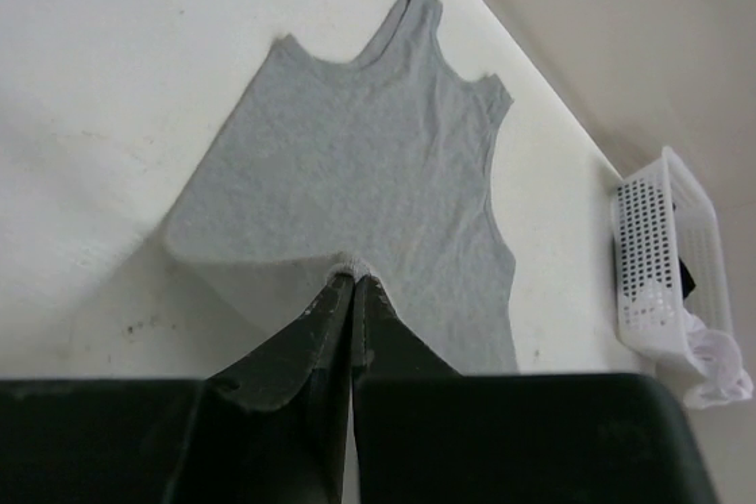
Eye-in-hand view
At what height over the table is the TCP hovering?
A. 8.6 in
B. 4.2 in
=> A
